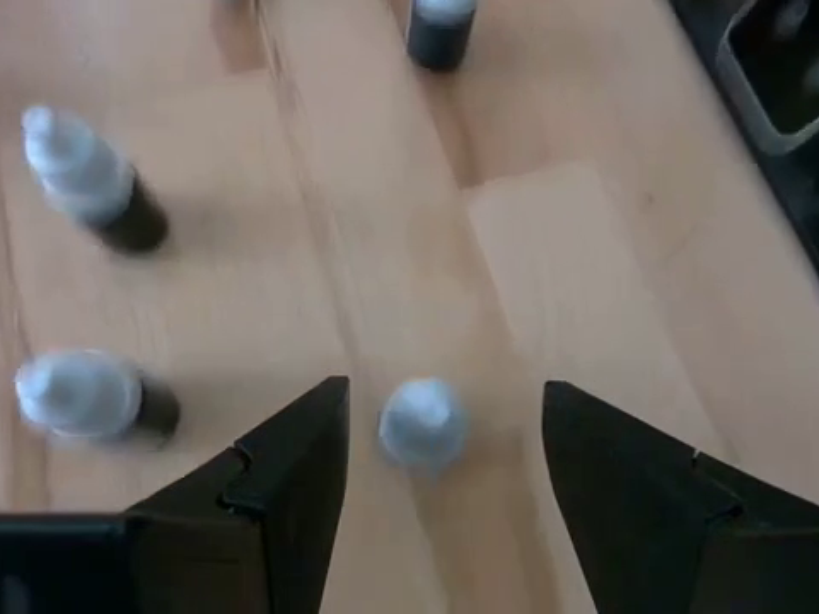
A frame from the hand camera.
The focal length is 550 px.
Input: Assuming x increases rightward, does the small bottle at column 89, row 179 have a smaller x-coordinate than the image's centre pixel?
Output: Yes.
Input: For someone standing in front of the camera and facing it, is the small bottle at column 89, row 179 to their right or left?
Output: Right.
